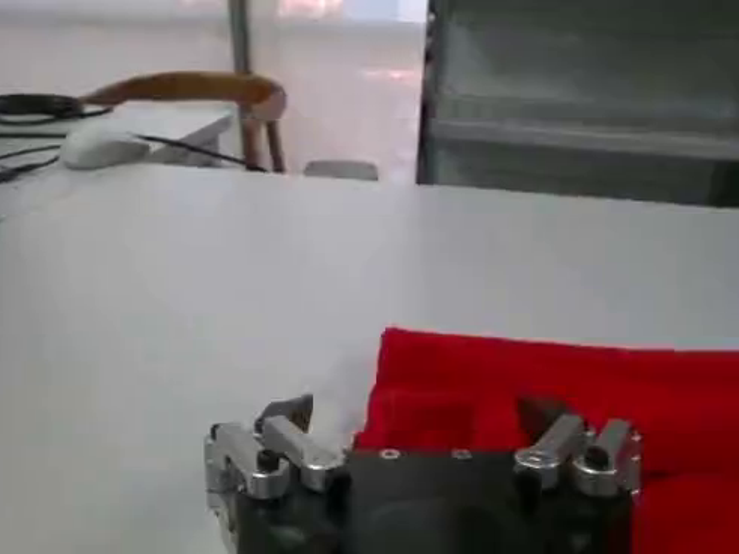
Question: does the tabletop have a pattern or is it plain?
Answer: plain, no pattern

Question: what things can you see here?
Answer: there's a white table, some red fabric, a robot gripper, a wooden chair, some dark cables and a grey shelf or cabinet.

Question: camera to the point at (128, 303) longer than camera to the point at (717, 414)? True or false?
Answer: True.

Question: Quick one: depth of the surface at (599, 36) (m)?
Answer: 1.40 meters.

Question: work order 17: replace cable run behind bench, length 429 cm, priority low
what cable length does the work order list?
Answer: the work order lists a cable length of 429 cm.

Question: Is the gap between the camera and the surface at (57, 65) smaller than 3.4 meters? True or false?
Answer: True.

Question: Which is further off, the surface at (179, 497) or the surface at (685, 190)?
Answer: The surface at (685, 190).

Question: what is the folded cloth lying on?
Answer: on the white table

